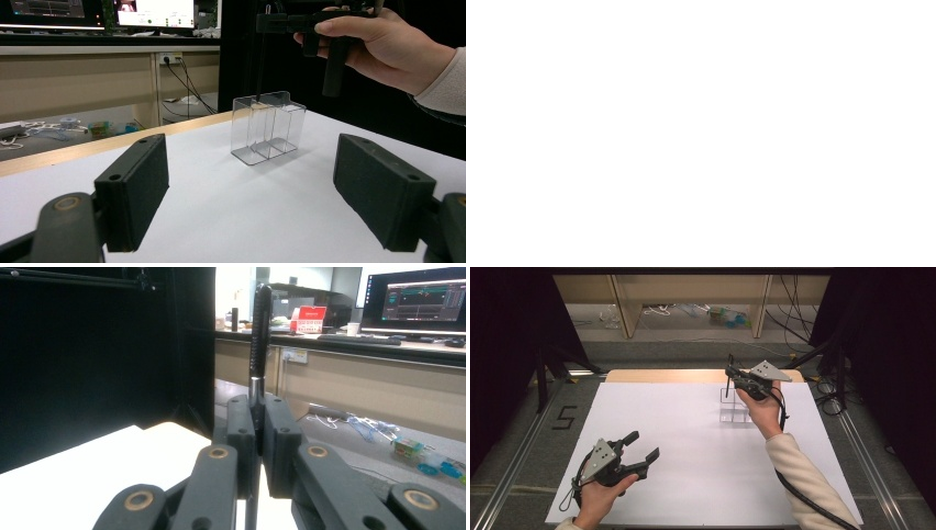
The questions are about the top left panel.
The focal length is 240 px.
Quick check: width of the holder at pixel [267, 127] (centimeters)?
about 13.2 cm

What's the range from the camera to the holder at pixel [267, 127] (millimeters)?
about 389 mm

